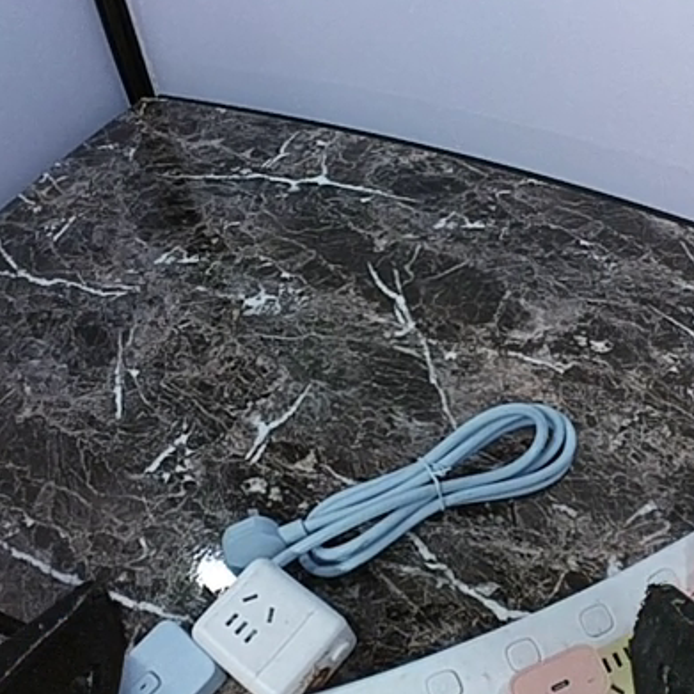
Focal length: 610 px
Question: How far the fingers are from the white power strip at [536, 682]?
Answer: That's about 17.3 cm.

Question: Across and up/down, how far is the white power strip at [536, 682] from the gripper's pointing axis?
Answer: It's 6.6 cm to the right and 14.4 cm down.

